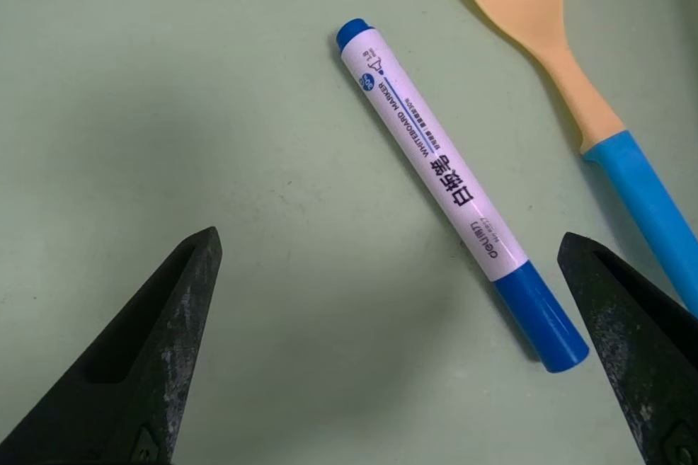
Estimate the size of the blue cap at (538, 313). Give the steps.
Actual size ≈ 3.8 cm
Opposite edges: (513, 271), (572, 367)
Apparent size = √((572 − 513)² + (367 − 271)²) = 113 px
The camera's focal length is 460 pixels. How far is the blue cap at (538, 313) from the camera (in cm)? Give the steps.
Distance from the camera = focal length × actual size / apparent size = 460 × 3.8 / 113 = 15.5 cm
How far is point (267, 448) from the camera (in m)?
0.164
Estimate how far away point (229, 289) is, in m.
0.169
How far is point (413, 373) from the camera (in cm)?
16.8
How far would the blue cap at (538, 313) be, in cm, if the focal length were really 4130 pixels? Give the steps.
Distance from the camera = focal length × actual size / apparent size = 4130 × 3.8 / 113 = 138.9 cm
